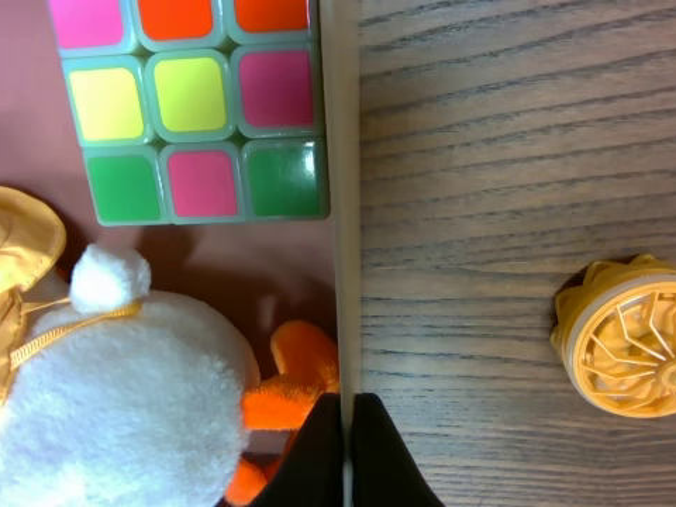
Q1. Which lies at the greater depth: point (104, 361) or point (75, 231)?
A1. point (75, 231)

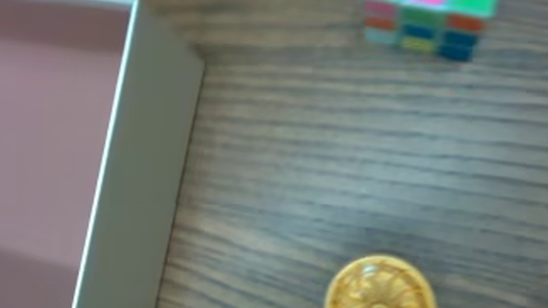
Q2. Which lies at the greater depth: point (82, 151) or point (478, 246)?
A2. point (82, 151)

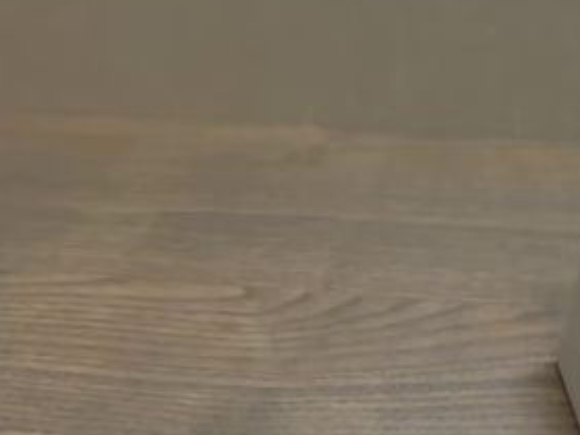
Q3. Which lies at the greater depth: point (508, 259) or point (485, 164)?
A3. point (485, 164)

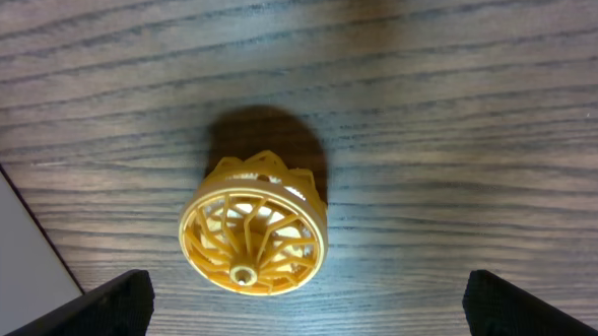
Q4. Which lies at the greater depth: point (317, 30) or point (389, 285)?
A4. point (389, 285)

